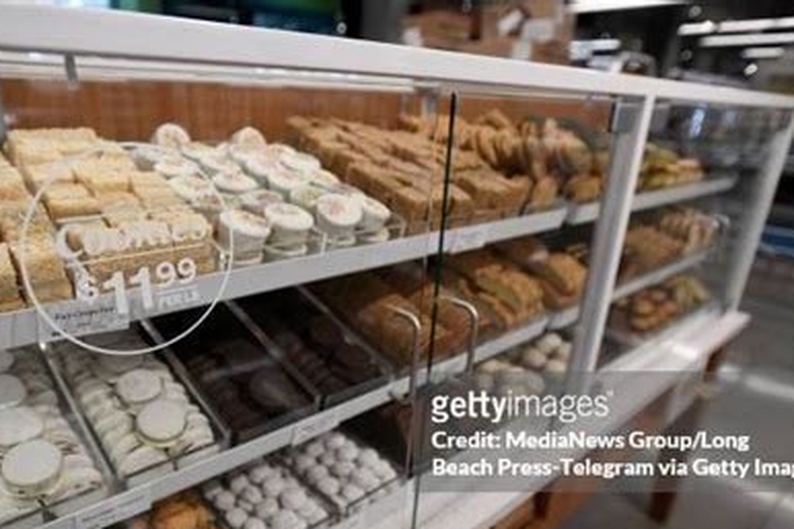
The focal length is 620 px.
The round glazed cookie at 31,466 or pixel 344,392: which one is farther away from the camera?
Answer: Farther: pixel 344,392
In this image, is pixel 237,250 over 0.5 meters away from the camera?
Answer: yep
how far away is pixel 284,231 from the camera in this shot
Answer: Approximately 29.4 inches.
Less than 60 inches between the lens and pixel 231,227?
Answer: yep
